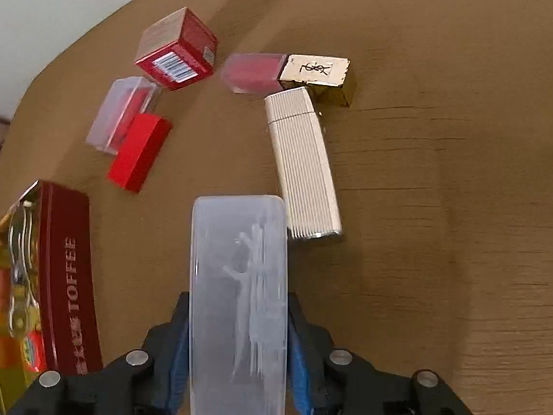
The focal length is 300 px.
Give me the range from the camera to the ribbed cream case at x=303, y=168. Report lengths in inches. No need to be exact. From the lens, the ribbed cream case at x=303, y=168 is about 5 in away.
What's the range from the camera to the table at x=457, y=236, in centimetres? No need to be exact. The camera sees the table at x=457, y=236 at a depth of 11 cm.
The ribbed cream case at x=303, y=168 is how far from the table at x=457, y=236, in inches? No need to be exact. Measured in 3D, the distance from the table at x=457, y=236 to the ribbed cream case at x=303, y=168 is 3 in.
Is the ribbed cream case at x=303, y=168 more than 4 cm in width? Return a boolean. false
